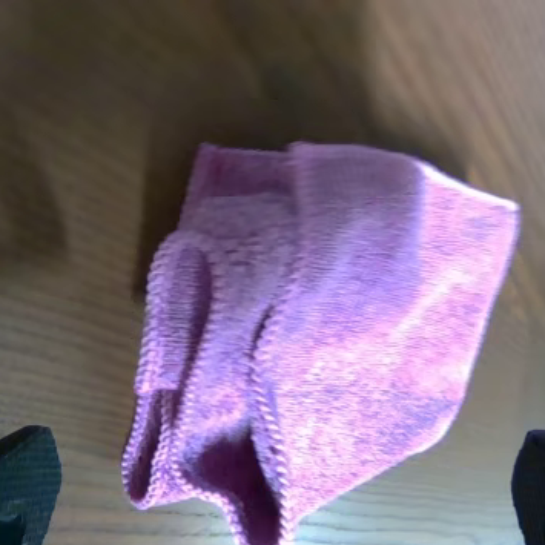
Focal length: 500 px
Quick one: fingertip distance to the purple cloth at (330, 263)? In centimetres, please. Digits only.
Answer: 5.4
